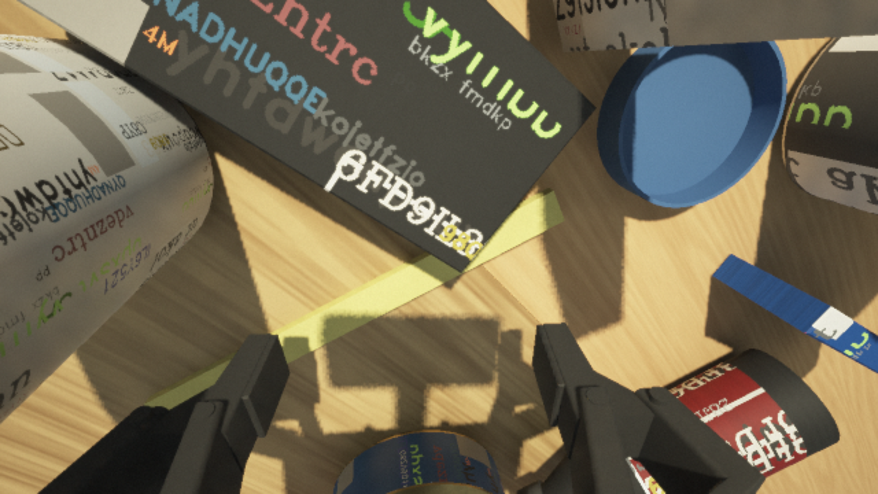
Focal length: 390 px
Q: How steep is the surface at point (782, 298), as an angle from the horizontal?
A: 90 degrees.
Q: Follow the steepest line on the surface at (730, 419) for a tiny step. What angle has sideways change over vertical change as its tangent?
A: 25 degrees.
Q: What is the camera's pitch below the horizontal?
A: 63 degrees.
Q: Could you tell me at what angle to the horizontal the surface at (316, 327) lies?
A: 0 degrees.
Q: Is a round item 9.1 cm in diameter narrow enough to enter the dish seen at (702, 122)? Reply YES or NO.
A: NO.
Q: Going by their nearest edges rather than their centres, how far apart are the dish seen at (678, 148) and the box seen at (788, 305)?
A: 4.4 cm.
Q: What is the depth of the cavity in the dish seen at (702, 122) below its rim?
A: 1.1 cm.
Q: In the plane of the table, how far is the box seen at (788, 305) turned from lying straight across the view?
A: 29 degrees.
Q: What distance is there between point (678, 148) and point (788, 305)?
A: 7.3 cm.
